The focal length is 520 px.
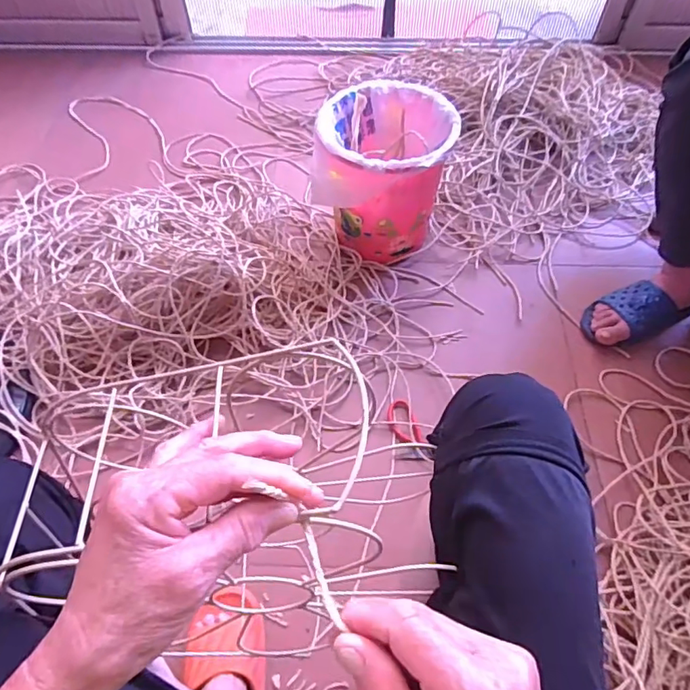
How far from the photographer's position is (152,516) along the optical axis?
229mm

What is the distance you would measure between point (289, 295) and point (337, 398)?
22.5 cm

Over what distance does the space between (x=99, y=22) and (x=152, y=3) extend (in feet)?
0.514

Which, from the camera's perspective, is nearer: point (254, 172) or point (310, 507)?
point (310, 507)

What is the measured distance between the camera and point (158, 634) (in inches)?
8.86

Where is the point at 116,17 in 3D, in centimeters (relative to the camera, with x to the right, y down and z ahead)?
(-59.4, -85.1, 136.1)

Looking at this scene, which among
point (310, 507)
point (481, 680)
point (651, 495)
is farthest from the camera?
point (651, 495)

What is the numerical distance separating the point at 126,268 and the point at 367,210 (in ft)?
1.441

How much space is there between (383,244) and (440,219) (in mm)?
165

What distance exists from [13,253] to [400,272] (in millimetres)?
733

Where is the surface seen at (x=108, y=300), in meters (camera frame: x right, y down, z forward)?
(-0.405, -0.076, 0.896)

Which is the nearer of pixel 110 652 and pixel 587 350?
pixel 110 652

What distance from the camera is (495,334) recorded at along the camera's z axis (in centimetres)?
97.7

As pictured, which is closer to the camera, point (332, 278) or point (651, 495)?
point (651, 495)

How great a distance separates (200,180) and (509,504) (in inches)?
40.37

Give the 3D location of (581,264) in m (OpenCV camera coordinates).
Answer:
(0.476, -0.163, 1.053)

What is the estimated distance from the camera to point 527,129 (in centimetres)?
116.0

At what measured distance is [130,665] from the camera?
21.9cm

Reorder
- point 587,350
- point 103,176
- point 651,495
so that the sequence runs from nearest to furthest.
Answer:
point 651,495 → point 587,350 → point 103,176

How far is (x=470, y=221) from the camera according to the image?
1.089 metres

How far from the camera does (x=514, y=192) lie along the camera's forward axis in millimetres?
1140

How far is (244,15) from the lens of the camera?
1.853 meters

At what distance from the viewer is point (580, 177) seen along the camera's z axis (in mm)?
1134
